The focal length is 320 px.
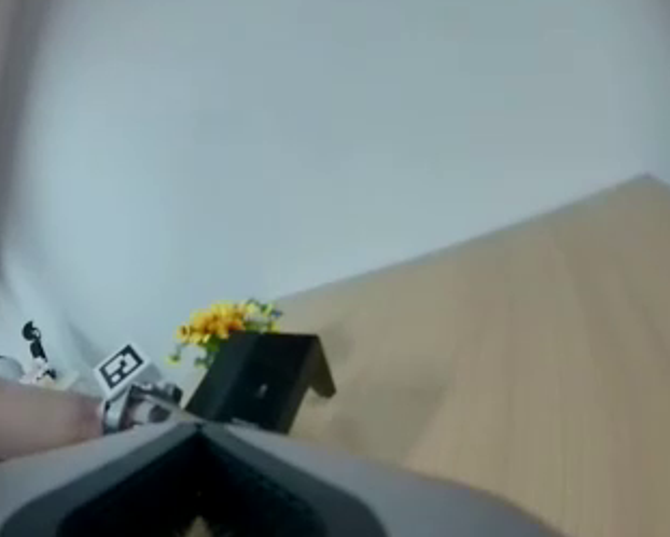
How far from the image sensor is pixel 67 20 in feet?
2.409

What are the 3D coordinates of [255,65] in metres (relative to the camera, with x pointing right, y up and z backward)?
(-0.150, 0.469, -0.676)

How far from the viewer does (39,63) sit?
0.871 m

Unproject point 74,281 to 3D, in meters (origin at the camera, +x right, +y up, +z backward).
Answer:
(-1.609, -0.081, -1.598)

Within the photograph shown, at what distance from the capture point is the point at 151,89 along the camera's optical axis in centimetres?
78.6

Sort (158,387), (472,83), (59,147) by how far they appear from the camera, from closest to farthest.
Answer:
(158,387)
(472,83)
(59,147)

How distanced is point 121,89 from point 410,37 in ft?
2.824

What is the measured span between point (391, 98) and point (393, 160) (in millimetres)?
122

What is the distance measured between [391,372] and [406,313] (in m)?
0.141

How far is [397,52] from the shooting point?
0.585 meters

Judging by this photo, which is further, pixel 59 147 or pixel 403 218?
pixel 59 147

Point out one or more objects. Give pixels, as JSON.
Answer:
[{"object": "telephone", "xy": [257, 369]}]

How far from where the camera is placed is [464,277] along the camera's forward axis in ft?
1.891

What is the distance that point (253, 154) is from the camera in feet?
2.576

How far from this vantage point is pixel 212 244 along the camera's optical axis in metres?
0.979

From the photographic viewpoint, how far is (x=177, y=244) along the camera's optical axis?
104.4 cm

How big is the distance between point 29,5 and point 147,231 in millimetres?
1175

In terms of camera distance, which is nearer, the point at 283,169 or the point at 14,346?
the point at 283,169
